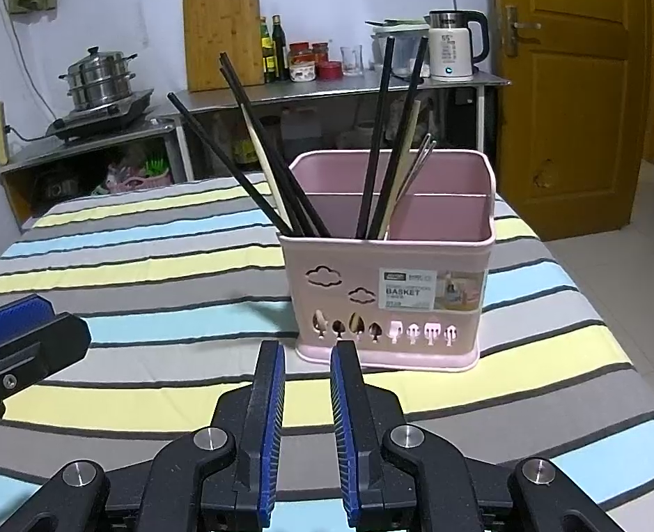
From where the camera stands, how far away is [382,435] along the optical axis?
0.09 metres

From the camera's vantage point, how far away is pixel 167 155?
1339 millimetres

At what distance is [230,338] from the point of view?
14.39 inches

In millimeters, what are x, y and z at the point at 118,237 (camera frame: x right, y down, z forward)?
(-295, -39, 559)

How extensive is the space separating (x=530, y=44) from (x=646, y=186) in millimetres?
1610

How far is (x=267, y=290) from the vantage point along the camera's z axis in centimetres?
42.0

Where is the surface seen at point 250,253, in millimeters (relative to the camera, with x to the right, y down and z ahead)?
(-87, -14, 484)

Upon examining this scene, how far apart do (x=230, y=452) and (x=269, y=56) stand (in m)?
1.68

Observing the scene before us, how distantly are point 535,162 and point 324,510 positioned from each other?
163.8 centimetres

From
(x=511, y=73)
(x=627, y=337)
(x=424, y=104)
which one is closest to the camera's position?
(x=627, y=337)

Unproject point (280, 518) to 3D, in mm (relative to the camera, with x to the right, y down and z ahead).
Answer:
(-25, 150, 222)

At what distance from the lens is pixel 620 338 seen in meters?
1.20

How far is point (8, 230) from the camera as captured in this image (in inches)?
50.12

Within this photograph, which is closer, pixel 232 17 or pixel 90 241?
pixel 90 241

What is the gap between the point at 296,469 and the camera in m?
0.25

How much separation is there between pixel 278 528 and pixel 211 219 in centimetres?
43.8

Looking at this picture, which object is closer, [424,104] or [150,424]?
[150,424]

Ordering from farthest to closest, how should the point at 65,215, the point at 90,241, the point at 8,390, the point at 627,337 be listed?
1. the point at 627,337
2. the point at 65,215
3. the point at 90,241
4. the point at 8,390

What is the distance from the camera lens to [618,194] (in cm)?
166.5

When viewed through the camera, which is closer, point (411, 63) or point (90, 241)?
point (90, 241)

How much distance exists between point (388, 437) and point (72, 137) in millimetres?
1540

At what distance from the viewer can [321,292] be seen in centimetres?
30.4

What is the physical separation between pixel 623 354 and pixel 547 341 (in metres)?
0.07
